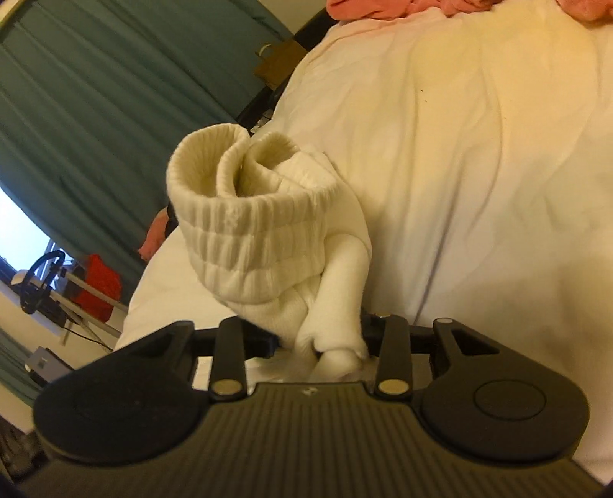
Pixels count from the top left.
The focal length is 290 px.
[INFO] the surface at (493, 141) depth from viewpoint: 14.9 cm.
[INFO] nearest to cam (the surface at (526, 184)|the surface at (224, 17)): The surface at (526, 184).
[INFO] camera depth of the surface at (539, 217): 11.1 cm.
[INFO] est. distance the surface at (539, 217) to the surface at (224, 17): 159.3 cm.
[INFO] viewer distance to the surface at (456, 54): 20.7 cm.
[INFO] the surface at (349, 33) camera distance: 39.5 cm.
